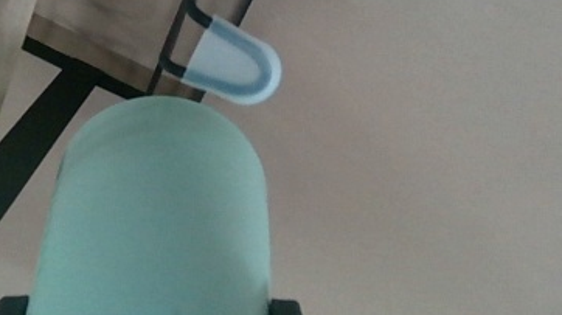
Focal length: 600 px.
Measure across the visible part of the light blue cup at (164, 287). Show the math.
True size: about 5.6 cm
Edge pixels: (34, 286), (267, 289)
Size in the image = sqrt((267 - 34)^2 + (289 - 286)^2) = 233 px
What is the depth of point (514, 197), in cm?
33.5
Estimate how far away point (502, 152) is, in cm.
32.3
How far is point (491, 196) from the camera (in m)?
0.337
